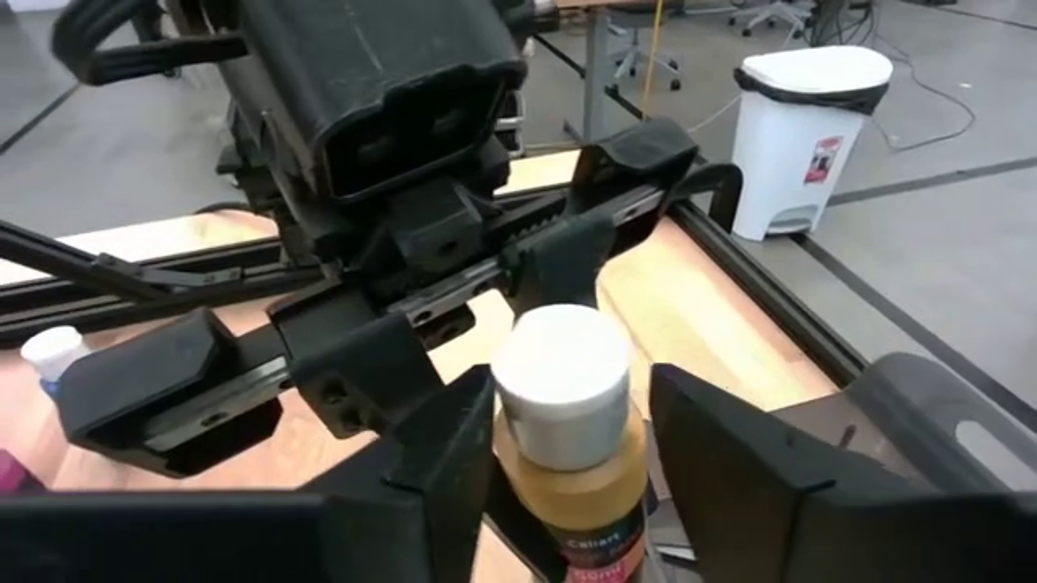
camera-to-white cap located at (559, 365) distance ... 93 mm
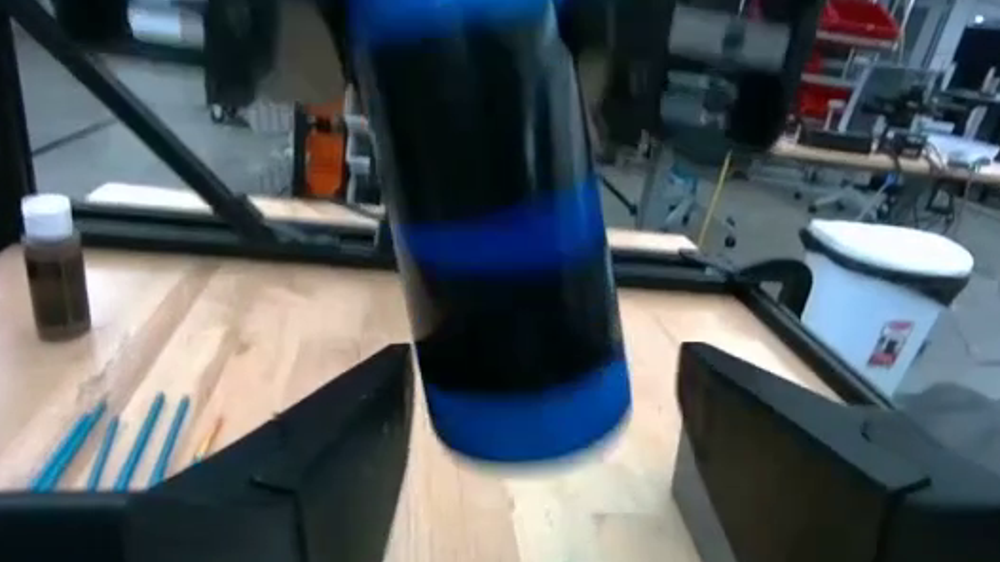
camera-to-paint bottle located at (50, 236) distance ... 402 mm
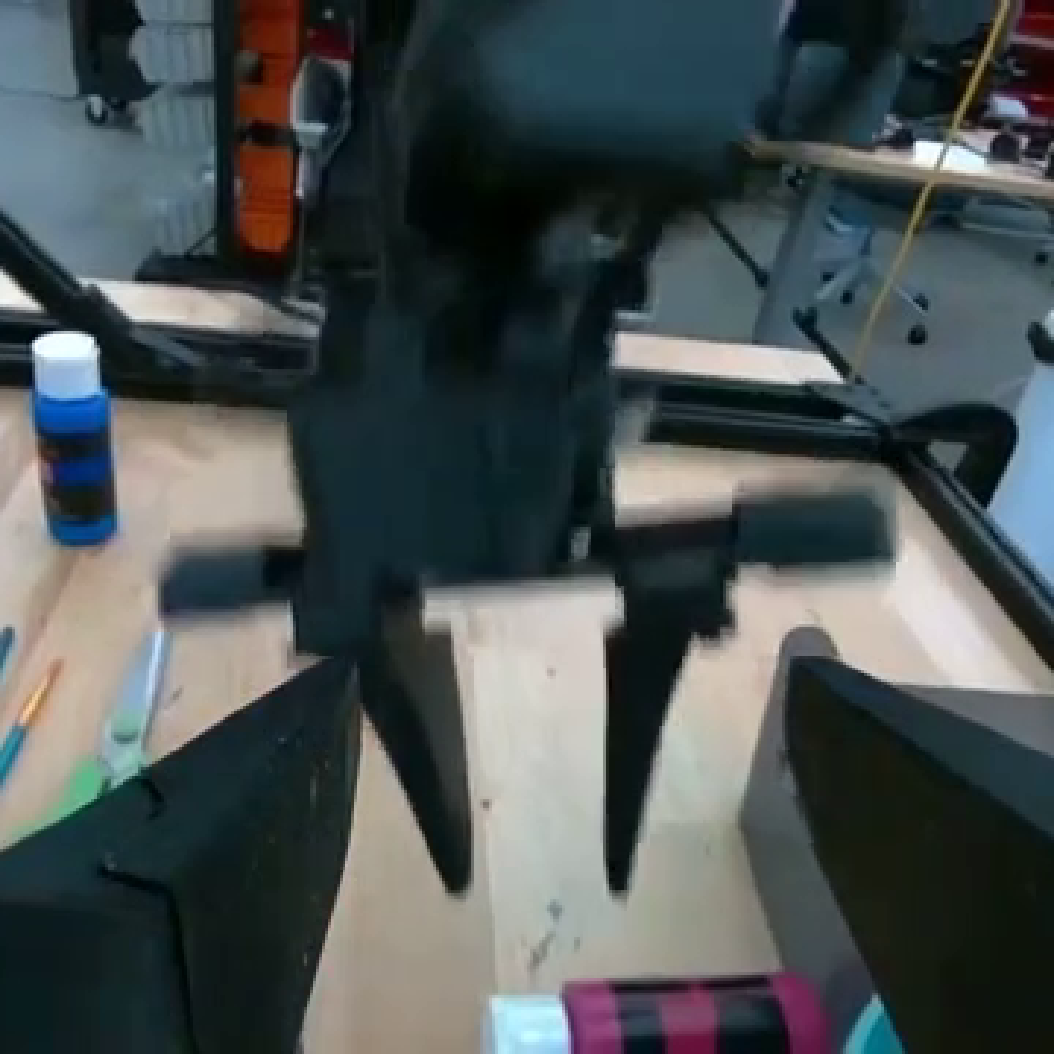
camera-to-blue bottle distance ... 413 mm
